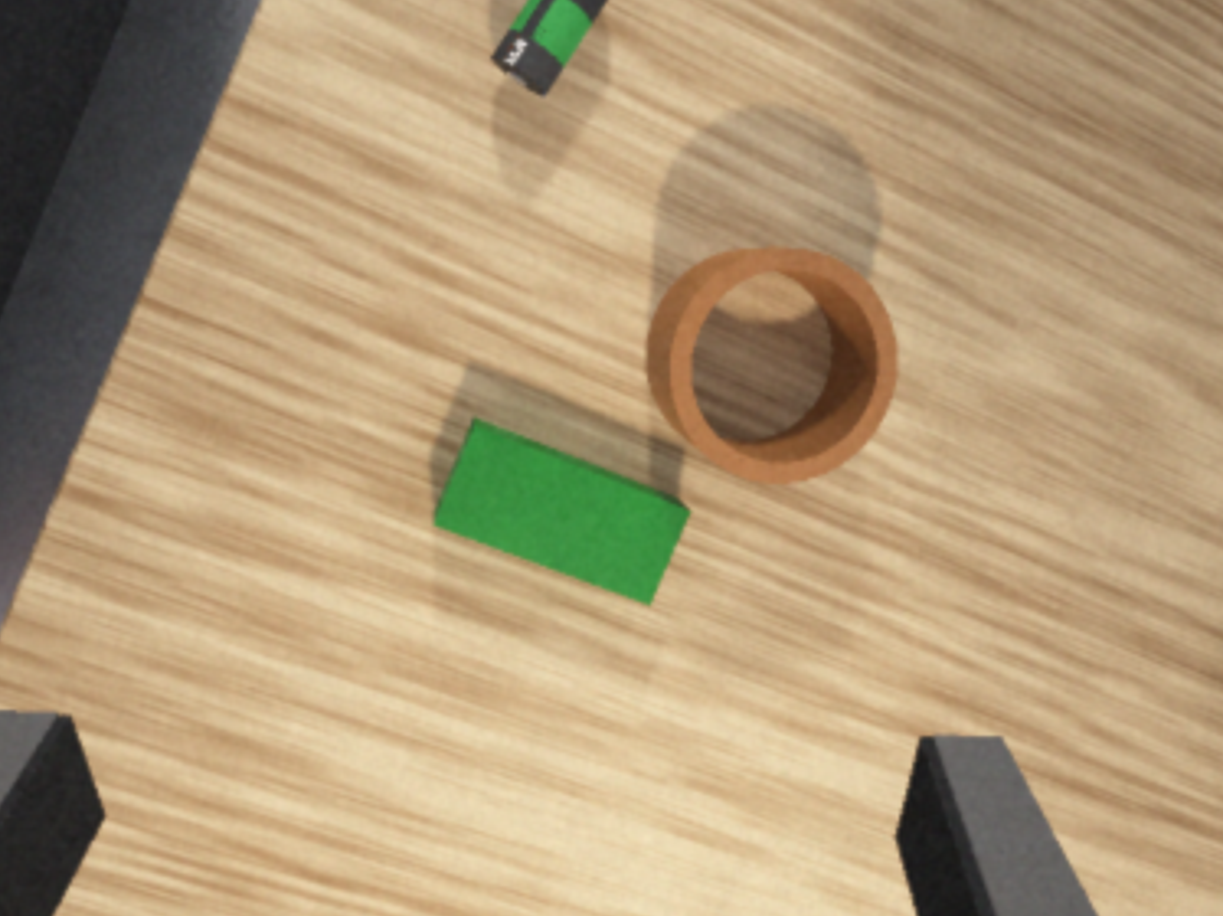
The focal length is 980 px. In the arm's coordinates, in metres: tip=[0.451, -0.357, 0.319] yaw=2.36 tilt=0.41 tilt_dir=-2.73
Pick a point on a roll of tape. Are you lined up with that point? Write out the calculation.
Roll of tape: pixel (842, 394)
Where the gripper would land: (461, 375)
Error right in the image ≈ 0.160 m
Error up in the image ≈ -0.005 m
Image right, in the arm's axes = (cos(yaw), sin(yaw)) = (cos(2.36), sin(2.36)) = (-0.710, 0.704)
Image up, in the arm's axes = (-sin(yaw), cos(yaw)) = (-0.704, -0.710)
Move = error right * image right + error up * image up = 0.160 * (-0.710, 0.704) + (-0.005) * (-0.704, -0.710) = (-0.110, 0.116) m
New position = tip + move = (0.451, -0.357) + (-0.110, 0.116) = (0.341, -0.241) m
Length of the move = sqrt((-0.110)^2 + 0.116^2) = 0.160 m
Lined up (within 0.02 m)? 0.160 >= 0.02, so no
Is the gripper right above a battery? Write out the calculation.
Battery: pixel (554, 21)
Where the gripper would land: (461, 375)
Error right in the image ≈ 0.034 m
Error up in the image ≈ 0.140 m
Image right, in the arm's axes = (cos(yaw), sin(yaw)) = (cos(2.36), sin(2.36)) = (-0.710, 0.704)
Image up, in the arm's axes = (-sin(yaw), cos(yaw)) = (-0.704, -0.710)
Move = error right * image right + error up * image up = 0.034 * (-0.710, 0.704) + 0.140 * (-0.704, -0.710) = (-0.123, -0.075) m
New position = tip + move = (0.451, -0.357) + (-0.123, -0.075) = (0.328, -0.432) m
Length of the move = sqrt((-0.123)^2 + (-0.075)^2) = 0.144 m
Lined up (within 0.02 m)? 0.144 >= 0.02, so no
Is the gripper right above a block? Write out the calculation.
Block: pixel (560, 511)
Where the gripper would land: (461, 375)
Error right in the image ≈ 0.040 m
Error up in the image ≈ -0.053 m
Image right, in the arm's axes = (cos(yaw), sin(yaw)) = (cos(2.36), sin(2.36)) = (-0.710, 0.704)
Image up, in the arm's axes = (-sin(yaw), cos(yaw)) = (-0.704, -0.710)
Move = error right * image right + error up * image up = 0.040 * (-0.710, 0.704) + (-0.053) * (-0.704, -0.710) = (0.009, 0.066) m
New position = tip + move = (0.451, -0.357) + (0.009, 0.066) = (0.460, -0.291) m
Length of the move = sqrt(0.009^2 + 0.066^2) = 0.067 m
Lined up (within 0.02 m)? 0.067 >= 0.02, so no
